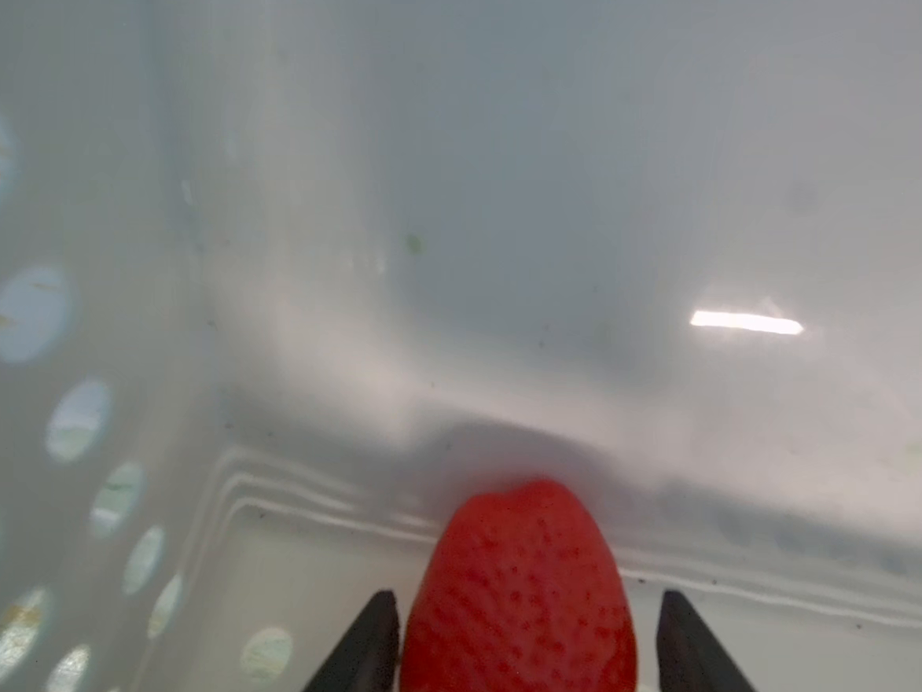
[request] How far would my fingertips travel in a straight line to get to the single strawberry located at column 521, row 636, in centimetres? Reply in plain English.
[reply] The gap from the gripper tips to the single strawberry located at column 521, row 636 is around 1.5 cm.
